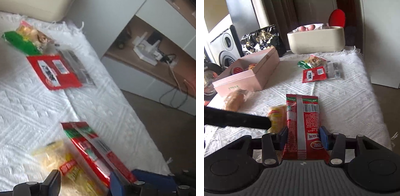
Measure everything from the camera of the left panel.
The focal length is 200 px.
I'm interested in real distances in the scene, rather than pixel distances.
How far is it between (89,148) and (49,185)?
93 mm

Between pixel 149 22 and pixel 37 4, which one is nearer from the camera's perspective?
pixel 37 4

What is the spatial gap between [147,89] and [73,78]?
147.8cm

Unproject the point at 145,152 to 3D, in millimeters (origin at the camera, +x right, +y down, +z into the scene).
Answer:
(71, 80, 290)

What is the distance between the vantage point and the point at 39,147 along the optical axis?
0.632 feet

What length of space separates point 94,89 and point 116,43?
1200 millimetres

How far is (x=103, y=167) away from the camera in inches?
7.15

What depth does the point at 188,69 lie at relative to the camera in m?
2.14

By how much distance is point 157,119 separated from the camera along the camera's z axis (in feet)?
5.54

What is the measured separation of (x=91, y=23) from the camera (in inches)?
43.99

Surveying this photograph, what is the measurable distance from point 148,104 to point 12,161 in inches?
67.31

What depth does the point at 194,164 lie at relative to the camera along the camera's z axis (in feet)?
5.14

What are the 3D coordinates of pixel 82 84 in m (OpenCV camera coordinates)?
(-0.024, -0.022, 0.321)

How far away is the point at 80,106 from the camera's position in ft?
0.92

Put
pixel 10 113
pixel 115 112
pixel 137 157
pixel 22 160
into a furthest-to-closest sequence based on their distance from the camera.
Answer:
pixel 115 112 > pixel 137 157 > pixel 10 113 > pixel 22 160

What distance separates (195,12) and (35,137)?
1.70 m

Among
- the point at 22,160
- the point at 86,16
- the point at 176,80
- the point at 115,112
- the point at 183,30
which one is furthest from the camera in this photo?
the point at 176,80

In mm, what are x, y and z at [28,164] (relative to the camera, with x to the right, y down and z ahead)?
(-64, 60, 173)

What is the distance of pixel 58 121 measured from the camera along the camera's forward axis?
234mm

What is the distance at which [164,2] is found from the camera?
3.732 ft

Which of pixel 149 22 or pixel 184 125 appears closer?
pixel 149 22

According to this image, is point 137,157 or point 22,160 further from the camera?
point 137,157

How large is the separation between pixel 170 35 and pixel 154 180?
135.1cm
